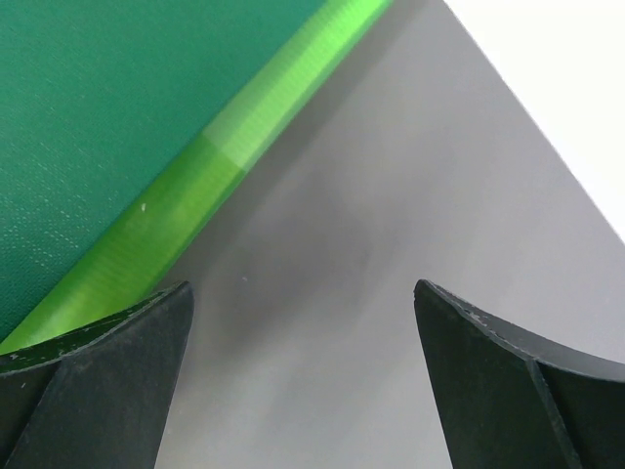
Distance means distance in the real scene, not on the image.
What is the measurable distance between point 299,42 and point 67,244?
0.111 meters

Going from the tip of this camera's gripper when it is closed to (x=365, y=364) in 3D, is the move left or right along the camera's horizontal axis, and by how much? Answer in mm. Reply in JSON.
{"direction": "right", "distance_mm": 30}

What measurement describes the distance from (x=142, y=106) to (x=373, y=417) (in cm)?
17.3

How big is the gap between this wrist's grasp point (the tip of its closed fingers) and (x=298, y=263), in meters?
0.021

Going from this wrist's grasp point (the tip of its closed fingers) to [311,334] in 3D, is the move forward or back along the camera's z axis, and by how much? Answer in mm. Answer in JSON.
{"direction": "forward", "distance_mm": 24}

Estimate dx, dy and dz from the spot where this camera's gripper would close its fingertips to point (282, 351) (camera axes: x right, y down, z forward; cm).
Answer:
(-0.9, 3.0, 2.0)

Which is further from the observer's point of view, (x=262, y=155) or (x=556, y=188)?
(x=556, y=188)

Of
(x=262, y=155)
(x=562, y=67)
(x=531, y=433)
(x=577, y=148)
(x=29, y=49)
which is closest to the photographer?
(x=531, y=433)

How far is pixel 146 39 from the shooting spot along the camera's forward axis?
12.9 cm

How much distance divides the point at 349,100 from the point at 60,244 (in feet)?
0.408

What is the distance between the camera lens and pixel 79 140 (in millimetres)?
122

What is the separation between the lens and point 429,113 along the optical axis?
184mm

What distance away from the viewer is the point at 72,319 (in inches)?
4.95

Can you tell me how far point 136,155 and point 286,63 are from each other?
0.066m

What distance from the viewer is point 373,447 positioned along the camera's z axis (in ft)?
0.634

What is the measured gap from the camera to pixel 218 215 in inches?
5.99

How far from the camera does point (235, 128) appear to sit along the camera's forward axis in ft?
0.465

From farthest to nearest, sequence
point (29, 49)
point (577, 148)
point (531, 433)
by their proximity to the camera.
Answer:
point (577, 148)
point (29, 49)
point (531, 433)

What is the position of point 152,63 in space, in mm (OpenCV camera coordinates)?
(-55, -60, 129)

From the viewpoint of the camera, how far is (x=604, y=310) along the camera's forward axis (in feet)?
0.826

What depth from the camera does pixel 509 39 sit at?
0.182m

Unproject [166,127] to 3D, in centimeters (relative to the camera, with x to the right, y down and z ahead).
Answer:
(-5.1, -3.8, 13.2)

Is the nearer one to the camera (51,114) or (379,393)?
(51,114)

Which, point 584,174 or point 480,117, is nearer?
point 480,117

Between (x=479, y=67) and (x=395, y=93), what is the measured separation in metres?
0.053

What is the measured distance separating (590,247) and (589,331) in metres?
0.056

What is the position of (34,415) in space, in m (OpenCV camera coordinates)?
(-0.047, 0.030, 0.064)
